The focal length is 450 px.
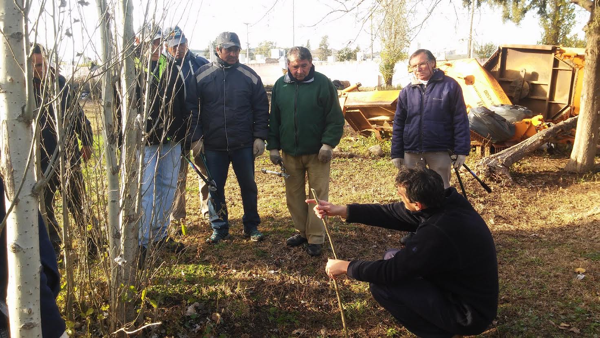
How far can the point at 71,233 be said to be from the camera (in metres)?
2.62

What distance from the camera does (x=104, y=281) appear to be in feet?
9.35

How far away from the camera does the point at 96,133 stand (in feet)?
9.31

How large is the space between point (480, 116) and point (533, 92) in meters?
2.38

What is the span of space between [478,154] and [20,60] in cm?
732

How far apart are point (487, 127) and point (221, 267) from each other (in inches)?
192

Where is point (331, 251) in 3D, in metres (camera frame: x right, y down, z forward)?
(0.30, 0.77, 4.24)

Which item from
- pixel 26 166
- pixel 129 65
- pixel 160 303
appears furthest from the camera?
pixel 160 303

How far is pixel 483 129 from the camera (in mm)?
6891

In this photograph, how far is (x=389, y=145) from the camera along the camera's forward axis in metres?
8.55

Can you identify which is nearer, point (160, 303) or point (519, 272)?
point (160, 303)

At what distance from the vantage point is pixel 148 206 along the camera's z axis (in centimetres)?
388

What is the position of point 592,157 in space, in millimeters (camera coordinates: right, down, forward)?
(4291, -164, 6633)

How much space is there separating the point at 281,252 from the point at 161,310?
1357 mm

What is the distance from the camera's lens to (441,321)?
255 centimetres

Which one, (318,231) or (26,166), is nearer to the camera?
(26,166)

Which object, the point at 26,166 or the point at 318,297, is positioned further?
the point at 318,297

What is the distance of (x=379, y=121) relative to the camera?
8.50m

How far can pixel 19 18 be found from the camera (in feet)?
4.65

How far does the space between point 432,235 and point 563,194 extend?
14.6 feet

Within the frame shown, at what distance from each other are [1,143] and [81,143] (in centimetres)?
114

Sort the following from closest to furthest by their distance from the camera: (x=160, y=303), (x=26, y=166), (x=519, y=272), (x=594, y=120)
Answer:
(x=26, y=166)
(x=160, y=303)
(x=519, y=272)
(x=594, y=120)

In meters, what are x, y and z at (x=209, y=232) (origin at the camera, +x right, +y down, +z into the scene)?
(-0.92, 0.65, 4.60)
